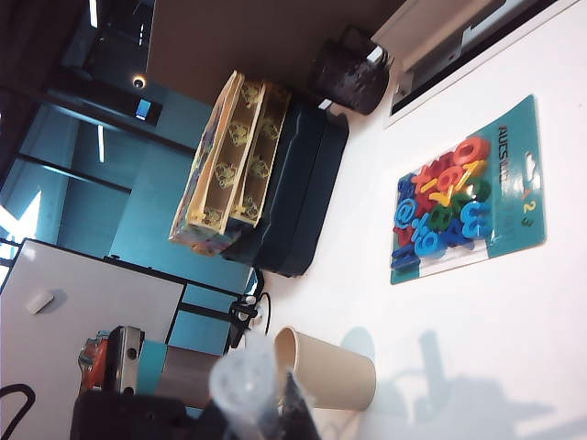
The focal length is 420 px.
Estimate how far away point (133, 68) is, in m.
3.557
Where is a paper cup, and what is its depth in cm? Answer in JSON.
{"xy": [333, 373], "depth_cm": 39.1}
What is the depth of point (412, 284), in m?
0.408
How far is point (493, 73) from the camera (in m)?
0.398
